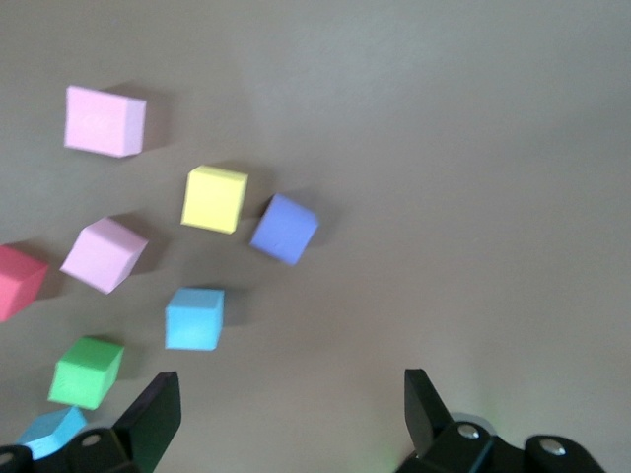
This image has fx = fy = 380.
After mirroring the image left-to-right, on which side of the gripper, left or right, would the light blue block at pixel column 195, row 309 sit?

Right

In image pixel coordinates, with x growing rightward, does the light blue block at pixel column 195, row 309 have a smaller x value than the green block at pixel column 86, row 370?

No

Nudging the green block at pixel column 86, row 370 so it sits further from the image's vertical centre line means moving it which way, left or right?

Left

